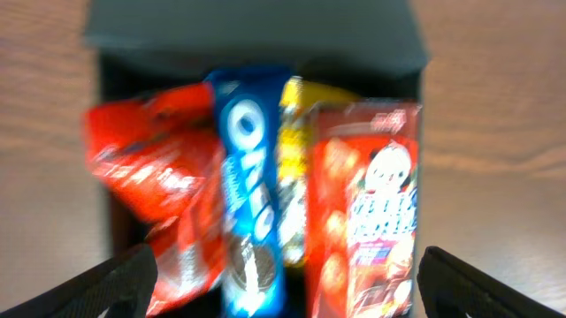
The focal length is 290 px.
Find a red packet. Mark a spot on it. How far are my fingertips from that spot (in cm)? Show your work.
Where the fingertips would meet: at (282, 260), depth ≈ 9.5 cm
Red packet: at (364, 151), depth ≈ 16.4 cm
Ahead = object depth - fingertip depth = 16.4 - 9.5 = 6.9 cm
Right of the fingertips ≈ 4.6 cm
Down from the fingertips ≈ -3.8 cm
Total distance = √(ahead² + right² + down²) = √(6.9² + 4.6² + (-3.8)²) = 9.1 cm
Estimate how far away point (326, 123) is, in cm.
16.5
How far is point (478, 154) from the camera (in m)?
0.30
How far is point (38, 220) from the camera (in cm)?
21.2
